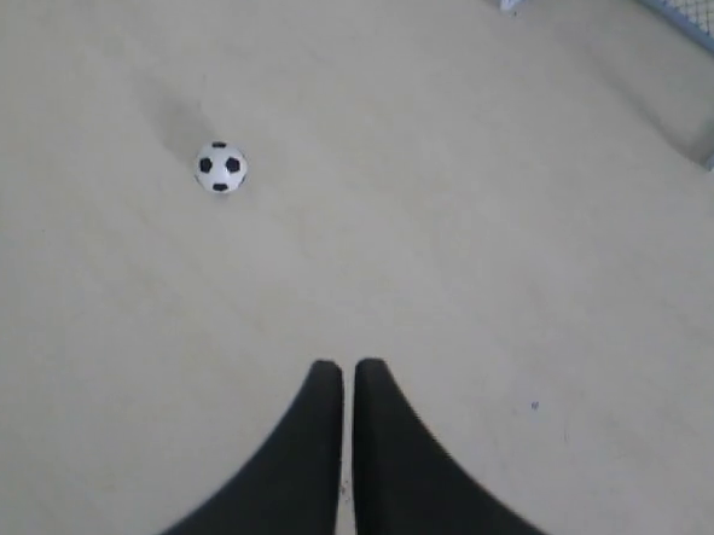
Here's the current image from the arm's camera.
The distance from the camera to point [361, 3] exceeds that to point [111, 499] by 108 millimetres.
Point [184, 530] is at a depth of 64 millimetres.
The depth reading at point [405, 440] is 87 millimetres.
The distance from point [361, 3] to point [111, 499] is 393 millimetres.
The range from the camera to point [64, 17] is 463 millimetres.
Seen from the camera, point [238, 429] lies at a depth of 371 millimetres.
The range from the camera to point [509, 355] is 385 millimetres.
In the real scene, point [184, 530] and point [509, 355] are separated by 342 millimetres, point to point.
